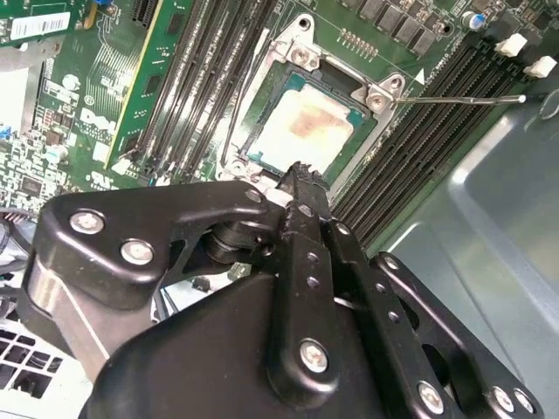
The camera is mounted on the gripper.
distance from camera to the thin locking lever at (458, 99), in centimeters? That's 18.2 centimeters.
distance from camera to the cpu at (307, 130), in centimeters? That's 18.6 centimeters.
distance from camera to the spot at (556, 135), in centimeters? That's 16.1 centimeters.
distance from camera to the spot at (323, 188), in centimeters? That's 15.6 centimeters.
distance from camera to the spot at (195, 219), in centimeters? That's 9.0 centimeters.
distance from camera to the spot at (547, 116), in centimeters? That's 16.8 centimeters.
